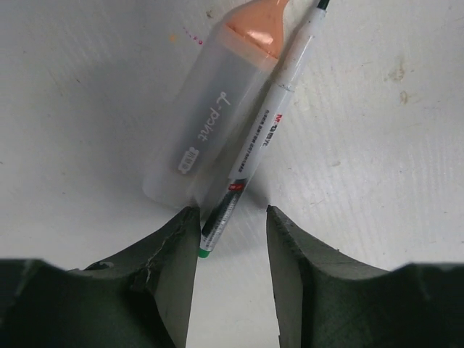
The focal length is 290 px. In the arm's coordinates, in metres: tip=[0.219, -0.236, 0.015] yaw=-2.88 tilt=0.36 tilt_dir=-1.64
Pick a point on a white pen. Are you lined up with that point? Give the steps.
White pen: pixel (278, 99)
Going straight down, the gripper lands at: (232, 211)
Offset right in the image ≈ 0.020 m
Offset up in the image ≈ 0.058 m
Image right, in the arm's axes = (cos(yaw), sin(yaw)) = (cos(-2.88), sin(-2.88)) = (-0.966, -0.259)
Image up, in the arm's axes = (-sin(yaw), cos(yaw)) = (0.259, -0.966)
Move = offset right * image right + offset up * image up = 0.020 * (-0.966, -0.259) + 0.058 * (0.259, -0.966) = (-0.004, -0.061) m
Goal = tip + move = (0.219, -0.236) + (-0.004, -0.061) = (0.215, -0.297) m
Length of the move = sqrt((-0.004)^2 + (-0.061)^2) = 0.061 m
Lined up (within 0.02 m)? 0.061 >= 0.02, so no
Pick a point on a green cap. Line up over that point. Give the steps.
Green cap: pixel (204, 254)
Going straight down, the gripper lands at: (232, 211)
Offset right in the image ≈ -0.017 m
Offset up in the image ≈ -0.028 m
Image right, in the arm's axes = (cos(yaw), sin(yaw)) = (cos(-2.88), sin(-2.88)) = (-0.966, -0.259)
Image up, in the arm's axes = (-sin(yaw), cos(yaw)) = (0.259, -0.966)
Move = offset right * image right + offset up * image up = -0.017 * (-0.966, -0.259) + (-0.028) * (0.259, -0.966) = (0.009, 0.031) m
Goal = tip + move = (0.219, -0.236) + (0.009, 0.031) = (0.228, -0.205) m
Length of the move = sqrt(0.009^2 + 0.031^2) = 0.032 m
Lined up already (within 0.02 m)? 0.032 >= 0.02, so no
